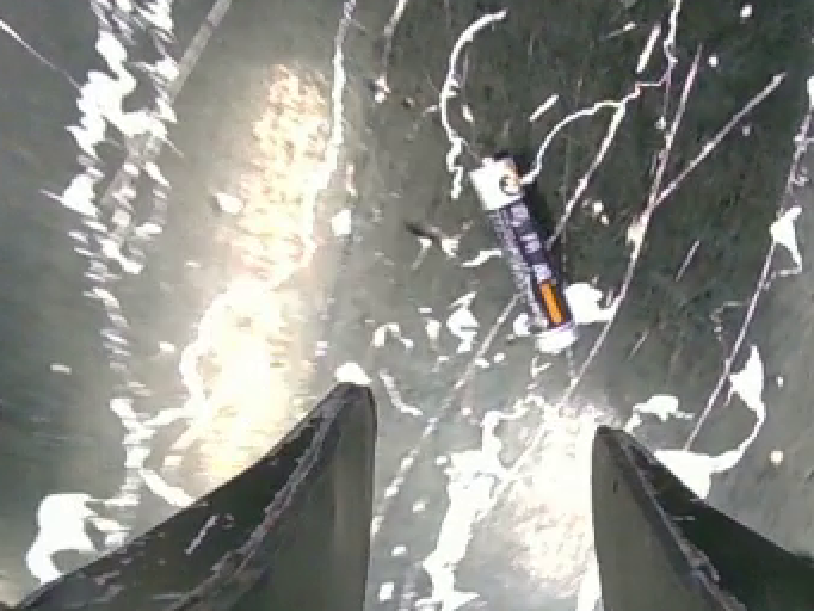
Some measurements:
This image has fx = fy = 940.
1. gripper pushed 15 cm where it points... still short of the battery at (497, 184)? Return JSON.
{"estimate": false}
